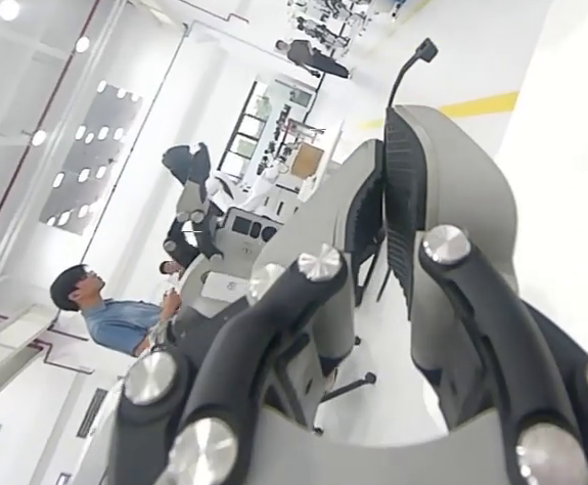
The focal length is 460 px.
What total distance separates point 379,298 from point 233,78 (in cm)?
515.1

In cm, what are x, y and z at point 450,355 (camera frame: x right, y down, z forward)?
(3.0, 2.1, 8.9)

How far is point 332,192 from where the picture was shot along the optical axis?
0.11 m

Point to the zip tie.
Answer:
[428, 45]

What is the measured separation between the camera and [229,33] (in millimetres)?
6835

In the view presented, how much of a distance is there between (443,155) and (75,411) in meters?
7.98

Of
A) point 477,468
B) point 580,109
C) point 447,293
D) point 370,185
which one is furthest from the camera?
point 580,109

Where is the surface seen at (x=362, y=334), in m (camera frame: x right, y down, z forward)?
(0.460, 0.543, 3.042)

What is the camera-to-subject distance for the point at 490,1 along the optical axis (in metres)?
2.57

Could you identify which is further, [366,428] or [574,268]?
[366,428]

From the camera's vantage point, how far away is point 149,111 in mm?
7100

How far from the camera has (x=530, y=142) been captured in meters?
0.50

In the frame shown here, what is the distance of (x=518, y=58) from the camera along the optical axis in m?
2.00

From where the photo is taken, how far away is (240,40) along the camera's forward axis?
22.414ft

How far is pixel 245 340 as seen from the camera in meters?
0.08

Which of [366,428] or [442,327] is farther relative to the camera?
[366,428]

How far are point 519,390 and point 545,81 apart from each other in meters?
0.56
